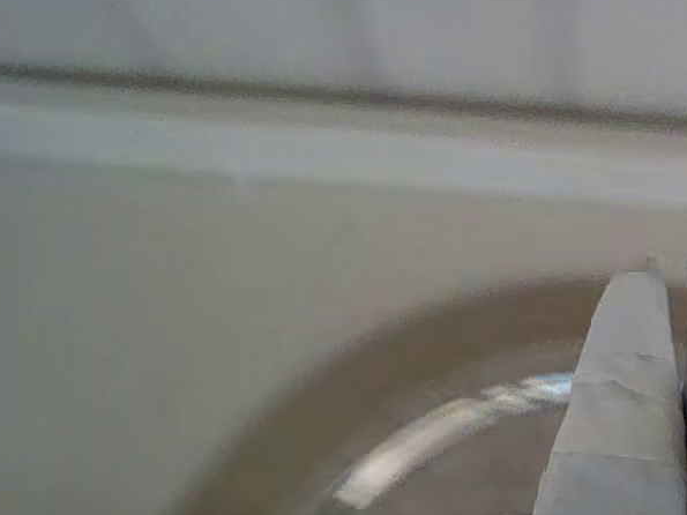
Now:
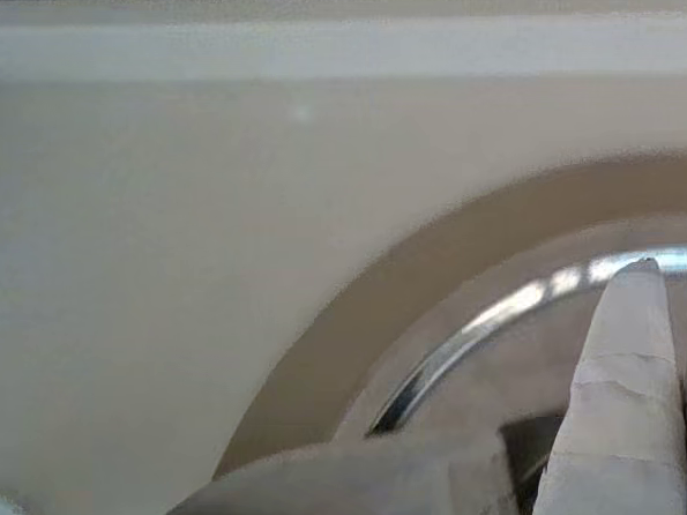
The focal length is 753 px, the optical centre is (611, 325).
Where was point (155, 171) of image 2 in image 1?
[98, 255]
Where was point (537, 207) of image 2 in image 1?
[488, 325]
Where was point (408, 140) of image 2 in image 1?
[364, 246]
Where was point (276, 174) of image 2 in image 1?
[226, 269]
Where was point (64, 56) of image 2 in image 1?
[14, 129]
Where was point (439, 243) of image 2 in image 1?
[387, 353]
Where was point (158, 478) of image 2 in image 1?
out of view
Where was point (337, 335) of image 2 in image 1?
[275, 441]
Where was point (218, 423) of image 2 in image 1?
out of view
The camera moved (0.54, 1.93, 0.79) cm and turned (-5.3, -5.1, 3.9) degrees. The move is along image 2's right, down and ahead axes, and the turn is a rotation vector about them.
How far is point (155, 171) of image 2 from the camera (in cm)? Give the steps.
Same point in image 1: (98, 255)
Lens distortion: small
Without the rotation = (98, 255) rotated by (5.3, 5.1, -3.9) degrees = (180, 221)
Parallax in y = 221 - 171 = 50 px
Pixels from centre = 221 - 325 = -104 px
Depth = (focal length × move down - pixels from centre × move ahead) / parallax = (753 × 1.93 - (-104) × 0.79) / 50 = (1453.29 - (-82.16)) / 50 = 1535.45 / 50 = 30.7 cm
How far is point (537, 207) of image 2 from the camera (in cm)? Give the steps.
Same point in image 1: (488, 325)
Lens distortion: small
Without the rotation = (488, 325) rotated by (5.3, 5.1, -3.9) degrees = (554, 262)
Parallax in y = 262 - 207 = 55 px
Pixels from centre = 262 - 325 = -63 px
Depth = (focal length × move down - pixels from centre × move ahead) / parallax = (753 × 1.93 - (-63) × 0.79) / 55 = (1453.29 - (-49.77)) / 55 = 1503.06 / 55 = 27.3 cm
